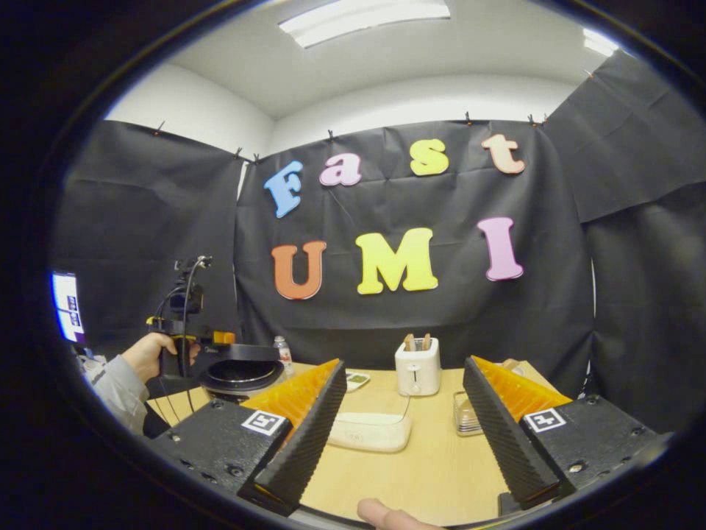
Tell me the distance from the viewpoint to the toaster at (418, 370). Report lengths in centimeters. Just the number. 60.3
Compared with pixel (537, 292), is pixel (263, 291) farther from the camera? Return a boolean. True
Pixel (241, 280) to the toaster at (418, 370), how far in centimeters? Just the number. 106.4
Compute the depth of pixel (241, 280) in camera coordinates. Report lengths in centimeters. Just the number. 124.0
